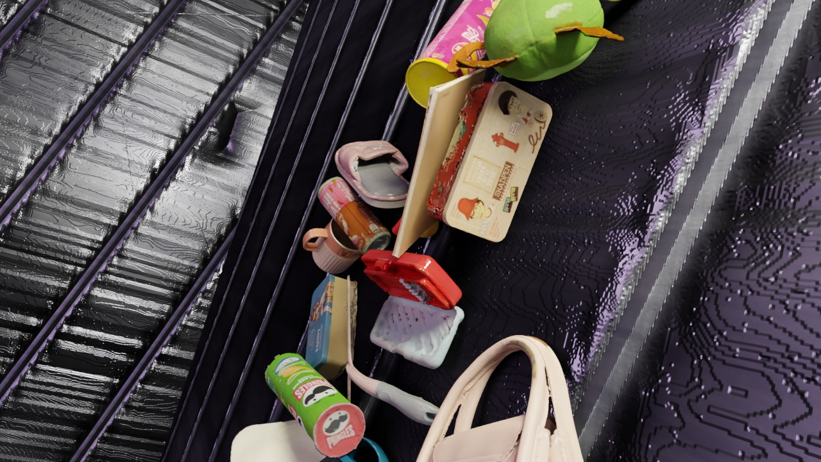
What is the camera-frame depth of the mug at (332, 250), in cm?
105.9
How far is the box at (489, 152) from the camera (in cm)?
68.0
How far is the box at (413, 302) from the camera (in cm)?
76.2
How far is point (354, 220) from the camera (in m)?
0.96
